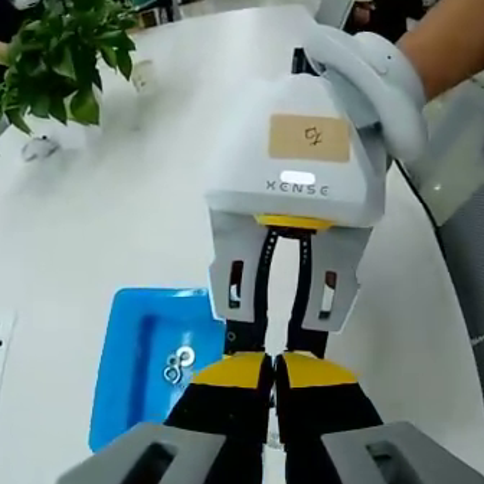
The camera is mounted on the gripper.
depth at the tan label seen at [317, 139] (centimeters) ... 9.2
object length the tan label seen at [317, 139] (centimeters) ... 2.5
